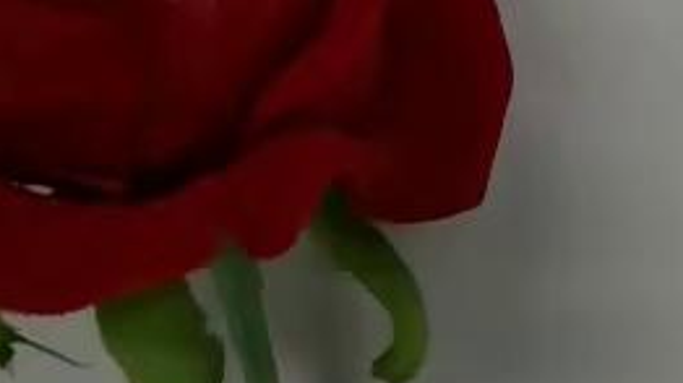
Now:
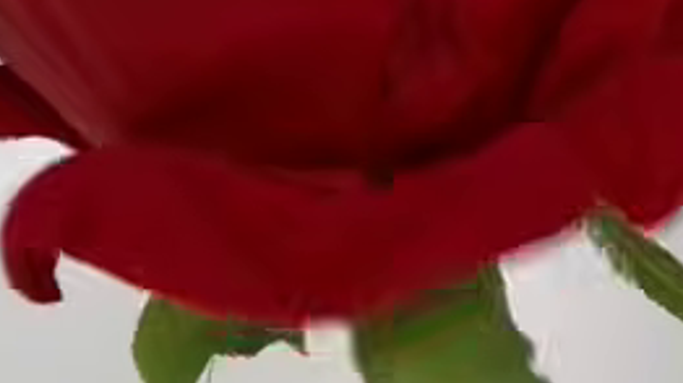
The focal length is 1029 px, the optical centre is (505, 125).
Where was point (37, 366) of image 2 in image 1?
out of view
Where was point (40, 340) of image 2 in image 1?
out of view
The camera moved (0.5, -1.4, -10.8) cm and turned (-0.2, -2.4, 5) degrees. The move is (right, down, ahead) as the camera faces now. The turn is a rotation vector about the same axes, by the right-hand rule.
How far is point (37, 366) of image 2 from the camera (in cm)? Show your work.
In image 1: out of view, so can't triangulate
Depth by eye ≈ 26.1 cm
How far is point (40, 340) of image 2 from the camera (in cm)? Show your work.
In image 1: out of view, so can't triangulate
Depth by eye ≈ 26.1 cm
